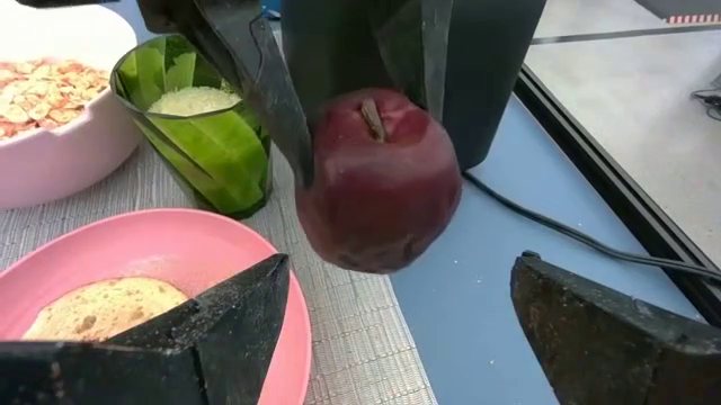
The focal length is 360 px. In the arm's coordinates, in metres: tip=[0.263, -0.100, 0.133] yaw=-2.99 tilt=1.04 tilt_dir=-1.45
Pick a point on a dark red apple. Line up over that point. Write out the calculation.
Dark red apple: pixel (376, 206)
Spot straight below the gripper: (365, 379)
Offset right in the image ~ -0.005 m (measured in the arm's xy plane; from this camera angle, the point appears right of the landing spot)
Offset up in the image ~ 0.020 m
Image right, in the arm's axes = (cos(yaw), sin(yaw)) = (cos(-2.99), sin(-2.99)) = (-0.989, -0.151)
Image up, in the arm's axes = (-sin(yaw), cos(yaw)) = (0.151, -0.989)
Move = offset right * image right + offset up * image up = -0.005 * (-0.989, -0.151) + 0.020 * (0.151, -0.989) = (0.008, -0.019) m
New position = tip + move = (0.263, -0.100) + (0.008, -0.019) = (0.271, -0.119) m
Length of the move = sqrt(0.008**2 + (-0.019)**2) = 0.021 m
Already lined up (within 0.02 m)? 0.021 >= 0.02, so no
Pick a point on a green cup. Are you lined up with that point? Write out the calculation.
Green cup: pixel (211, 145)
Spot straight below the gripper: (365, 379)
Offset right in the image ~ -0.094 m
Offset up in the image ~ 0.101 m
Image right, in the arm's axes = (cos(yaw), sin(yaw)) = (cos(-2.99), sin(-2.99)) = (-0.989, -0.151)
Image up, in the arm's axes = (-sin(yaw), cos(yaw)) = (0.151, -0.989)
Move = offset right * image right + offset up * image up = -0.094 * (-0.989, -0.151) + 0.101 * (0.151, -0.989) = (0.108, -0.086) m
New position = tip + move = (0.263, -0.100) + (0.108, -0.086) = (0.371, -0.186) m
Length of the move = sqrt(0.108**2 + (-0.086)**2) = 0.138 m
Lined up (within 0.02 m)? 0.138 >= 0.02, so no
